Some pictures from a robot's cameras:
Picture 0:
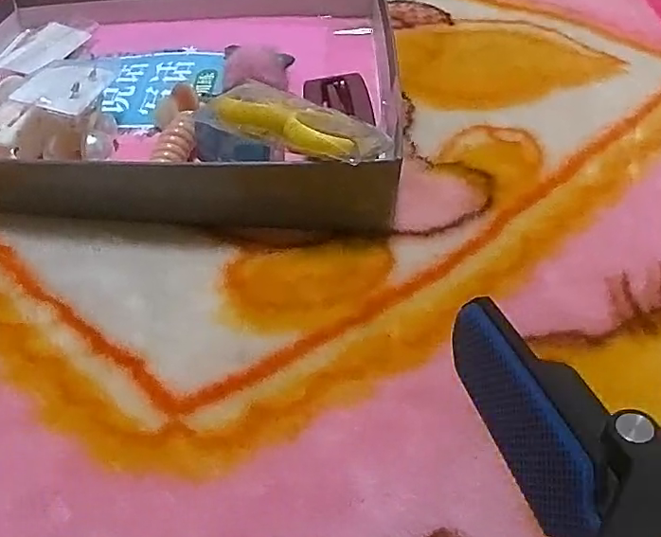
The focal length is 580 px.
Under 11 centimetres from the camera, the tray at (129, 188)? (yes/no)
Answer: No
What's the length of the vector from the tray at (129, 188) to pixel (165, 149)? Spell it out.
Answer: Three centimetres
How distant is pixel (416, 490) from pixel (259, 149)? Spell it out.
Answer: Sixteen centimetres
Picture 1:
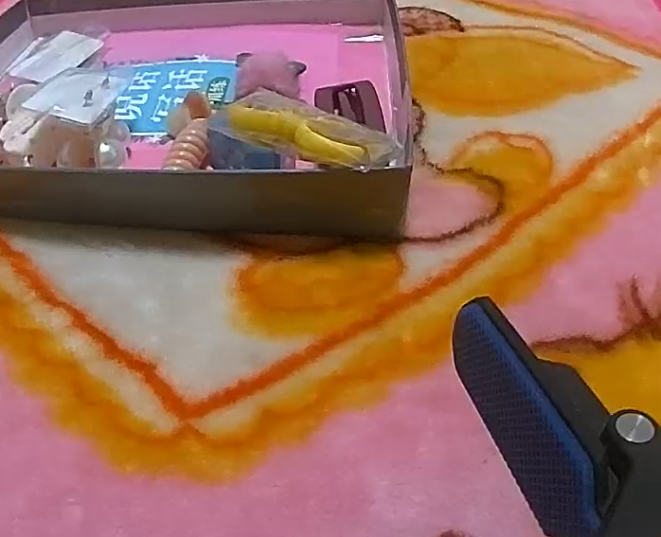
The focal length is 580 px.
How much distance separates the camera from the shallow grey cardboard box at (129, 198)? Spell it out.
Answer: Twenty-five centimetres
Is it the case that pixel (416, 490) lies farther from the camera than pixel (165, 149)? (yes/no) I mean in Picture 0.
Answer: No
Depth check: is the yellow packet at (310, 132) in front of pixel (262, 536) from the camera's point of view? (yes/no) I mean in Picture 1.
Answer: No
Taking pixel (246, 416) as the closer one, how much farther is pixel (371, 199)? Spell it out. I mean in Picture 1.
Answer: Five centimetres
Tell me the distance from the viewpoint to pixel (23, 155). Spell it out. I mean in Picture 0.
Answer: Twenty-six centimetres
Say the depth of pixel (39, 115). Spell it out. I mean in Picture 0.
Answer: Twenty-six centimetres
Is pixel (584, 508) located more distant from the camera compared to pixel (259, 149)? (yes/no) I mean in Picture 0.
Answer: No
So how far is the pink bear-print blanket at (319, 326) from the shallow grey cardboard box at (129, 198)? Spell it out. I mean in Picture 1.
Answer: Ten centimetres
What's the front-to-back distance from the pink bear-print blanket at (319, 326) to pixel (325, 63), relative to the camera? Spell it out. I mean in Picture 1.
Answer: Fourteen centimetres
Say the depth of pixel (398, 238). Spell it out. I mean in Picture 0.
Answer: Twenty-six centimetres
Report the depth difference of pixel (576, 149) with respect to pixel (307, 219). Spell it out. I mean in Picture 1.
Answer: Four centimetres
